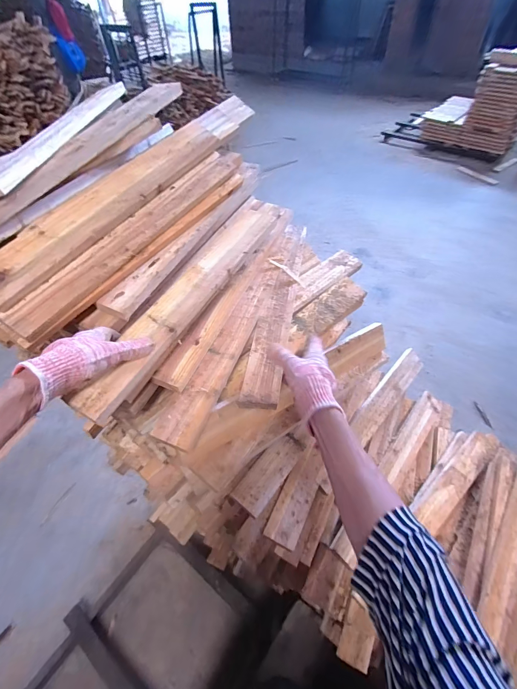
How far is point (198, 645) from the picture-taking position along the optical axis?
135.2 centimetres

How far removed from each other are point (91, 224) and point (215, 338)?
0.256 metres

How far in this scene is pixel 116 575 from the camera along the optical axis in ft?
5.129

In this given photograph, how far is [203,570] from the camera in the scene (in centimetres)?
147.5

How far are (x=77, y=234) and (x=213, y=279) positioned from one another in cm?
20.9

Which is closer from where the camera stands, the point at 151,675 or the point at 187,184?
the point at 187,184

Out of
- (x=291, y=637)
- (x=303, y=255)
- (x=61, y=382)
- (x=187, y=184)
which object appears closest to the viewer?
(x=61, y=382)

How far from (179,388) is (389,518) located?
1.053 ft

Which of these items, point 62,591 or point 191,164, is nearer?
point 191,164

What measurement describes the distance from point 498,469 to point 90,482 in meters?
1.841

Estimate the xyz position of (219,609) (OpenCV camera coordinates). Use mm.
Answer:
(-165, 1107, 1397)

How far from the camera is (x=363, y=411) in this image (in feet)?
2.749

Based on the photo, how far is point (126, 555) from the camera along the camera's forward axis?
1.609m

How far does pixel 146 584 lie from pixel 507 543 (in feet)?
4.905

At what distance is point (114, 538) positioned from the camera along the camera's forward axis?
64.74 inches

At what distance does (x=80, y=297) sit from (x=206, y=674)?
5.211 ft

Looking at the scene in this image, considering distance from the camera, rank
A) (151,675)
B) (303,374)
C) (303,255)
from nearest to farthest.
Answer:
1. (303,374)
2. (303,255)
3. (151,675)

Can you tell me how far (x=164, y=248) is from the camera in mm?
577

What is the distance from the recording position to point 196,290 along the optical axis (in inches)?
21.20

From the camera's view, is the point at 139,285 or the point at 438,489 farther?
the point at 438,489

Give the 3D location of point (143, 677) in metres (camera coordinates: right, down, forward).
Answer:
(-0.453, 1.310, 1.313)

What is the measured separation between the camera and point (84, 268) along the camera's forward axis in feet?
1.622

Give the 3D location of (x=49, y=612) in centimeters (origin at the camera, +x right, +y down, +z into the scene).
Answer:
(-93.6, 119.8, 149.2)
